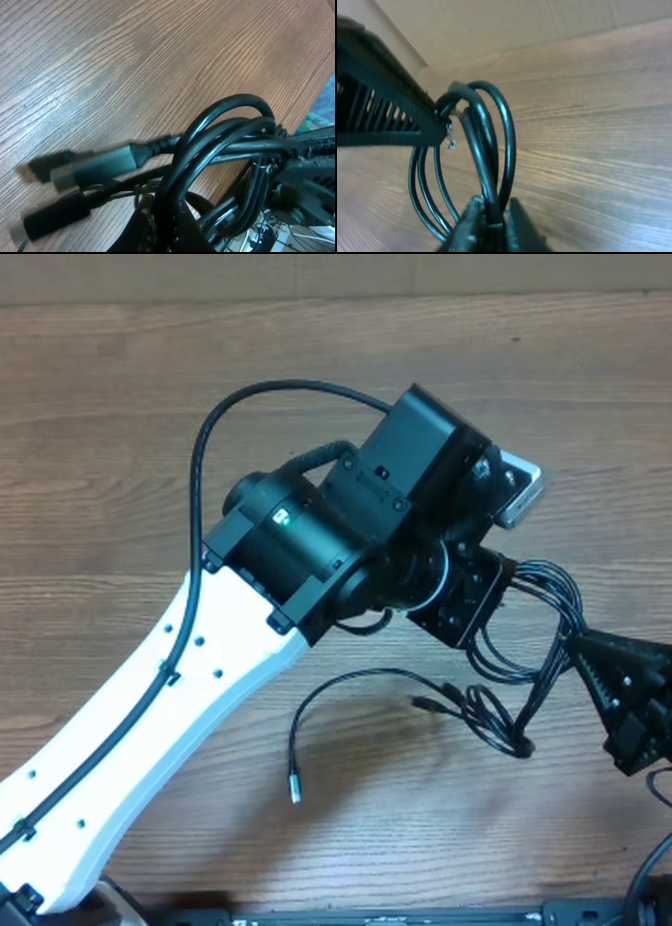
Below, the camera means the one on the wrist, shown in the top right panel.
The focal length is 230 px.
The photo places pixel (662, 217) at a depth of 0.295m.
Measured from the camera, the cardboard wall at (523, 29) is 0.687m away.
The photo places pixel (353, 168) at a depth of 0.800m.
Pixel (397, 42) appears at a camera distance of 1.005m.
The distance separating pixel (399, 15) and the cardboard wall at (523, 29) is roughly 0.521m.
